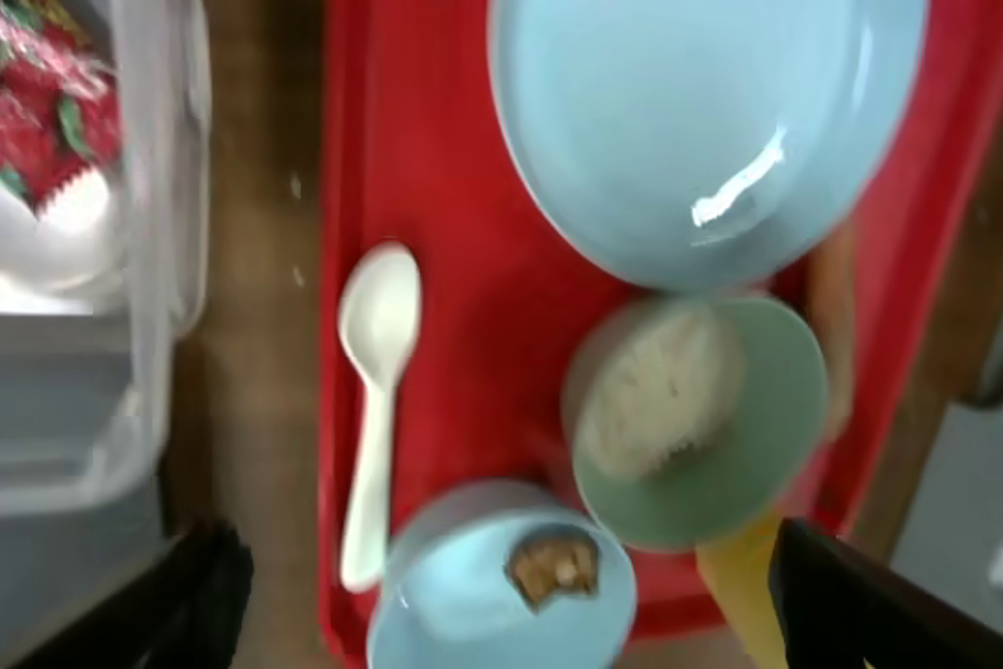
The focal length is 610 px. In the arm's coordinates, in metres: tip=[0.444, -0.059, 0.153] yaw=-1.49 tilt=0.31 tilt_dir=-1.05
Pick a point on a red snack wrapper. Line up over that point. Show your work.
Red snack wrapper: at (15, 86)
Going straight down, the gripper lands at: (398, 304)
Error right in the image ≈ -0.099 m
Error up in the image ≈ 0.073 m
Image right, in the arm's axes = (cos(yaw), sin(yaw)) = (cos(-1.49), sin(-1.49)) = (0.081, -0.997)
Image up, in the arm's axes = (-sin(yaw), cos(yaw)) = (0.997, 0.081)
Move = error right × image right + error up × image up = -0.099 × (0.081, -0.997) + 0.073 × (0.997, 0.081) = (0.065, 0.105) m
Target = tip + move = (0.444, -0.059) + (0.065, 0.105) = (0.509, 0.046) m
Distance to move = √(0.065² + 0.105²) = 0.123 m
Lined up before moving (within 0.02 m)? 0.123 ≥ 0.02, so no
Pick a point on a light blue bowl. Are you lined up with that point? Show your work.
Light blue bowl: at (454, 619)
Going straight down, the gripper lands at: (398, 304)
Error right in the image ≈ 0.021 m
Error up in the image ≈ -0.168 m
Image right, in the arm's axes = (cos(yaw), sin(yaw)) = (cos(-1.49), sin(-1.49)) = (0.081, -0.997)
Image up, in the arm's axes = (-sin(yaw), cos(yaw)) = (0.997, 0.081)
Move = error right × image right + error up × image up = 0.021 × (0.081, -0.997) + (-0.168) × (0.997, 0.081) = (-0.166, -0.035) m
Target = tip + move = (0.444, -0.059) + (-0.166, -0.035) = (0.278, -0.094) m
Distance to move = √((-0.166)² + (-0.035)²) = 0.170 m
Lined up (within 0.02 m)? 0.170 ≥ 0.02, so no
